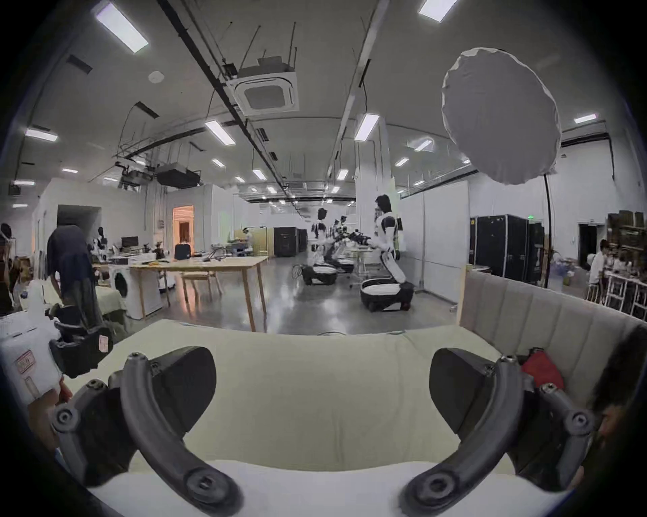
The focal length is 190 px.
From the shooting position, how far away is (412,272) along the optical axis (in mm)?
3429

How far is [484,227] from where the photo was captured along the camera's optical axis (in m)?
3.142

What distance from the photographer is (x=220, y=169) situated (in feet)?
24.611

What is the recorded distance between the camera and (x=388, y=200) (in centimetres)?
243.0

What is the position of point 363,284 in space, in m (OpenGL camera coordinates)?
(0.572, -0.372, -2.671)

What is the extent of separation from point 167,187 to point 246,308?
24.066 ft

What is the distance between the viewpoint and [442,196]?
8.184 ft

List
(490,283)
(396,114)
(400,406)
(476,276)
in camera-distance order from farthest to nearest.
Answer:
(396,114) > (476,276) > (490,283) > (400,406)

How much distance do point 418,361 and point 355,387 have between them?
1.042 ft

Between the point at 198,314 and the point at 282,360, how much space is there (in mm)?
2152

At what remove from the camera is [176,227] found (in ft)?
20.325

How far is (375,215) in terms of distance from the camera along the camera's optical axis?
227.21 inches

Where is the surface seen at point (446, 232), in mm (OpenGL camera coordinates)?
(1859, 396, -2500)

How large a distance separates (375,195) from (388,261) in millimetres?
3935

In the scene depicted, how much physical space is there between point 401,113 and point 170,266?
7.154 meters

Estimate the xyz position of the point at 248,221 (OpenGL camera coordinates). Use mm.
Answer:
(-3349, 1653, -8040)

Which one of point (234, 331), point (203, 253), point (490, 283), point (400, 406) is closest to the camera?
point (400, 406)

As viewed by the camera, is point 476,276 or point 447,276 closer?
point 476,276

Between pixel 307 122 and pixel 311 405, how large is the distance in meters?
7.418

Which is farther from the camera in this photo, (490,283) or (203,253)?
(203,253)

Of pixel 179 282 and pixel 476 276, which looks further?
pixel 179 282

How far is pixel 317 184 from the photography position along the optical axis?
28.460 ft

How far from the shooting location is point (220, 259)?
2012 mm
